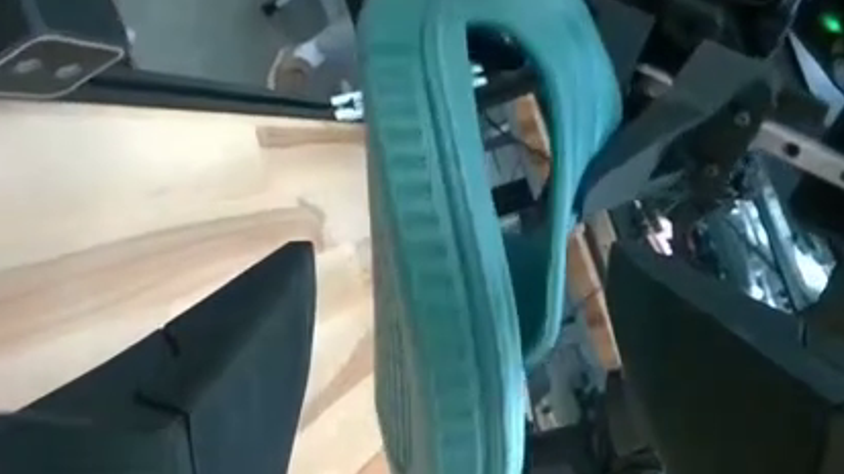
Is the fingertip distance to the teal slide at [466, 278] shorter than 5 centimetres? Yes.
